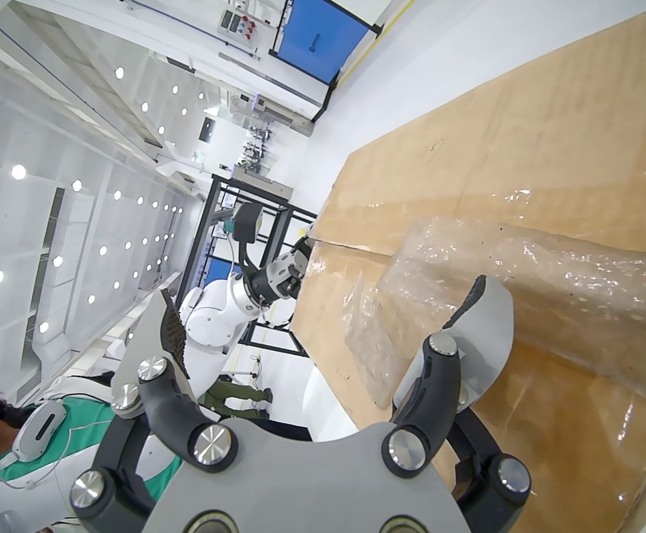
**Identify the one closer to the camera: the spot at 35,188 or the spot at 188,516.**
The spot at 188,516

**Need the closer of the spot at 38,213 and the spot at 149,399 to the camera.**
The spot at 149,399

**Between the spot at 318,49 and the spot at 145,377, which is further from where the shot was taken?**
The spot at 318,49

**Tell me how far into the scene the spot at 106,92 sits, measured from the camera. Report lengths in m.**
3.33 metres

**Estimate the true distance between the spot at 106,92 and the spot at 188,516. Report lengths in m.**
4.99 metres

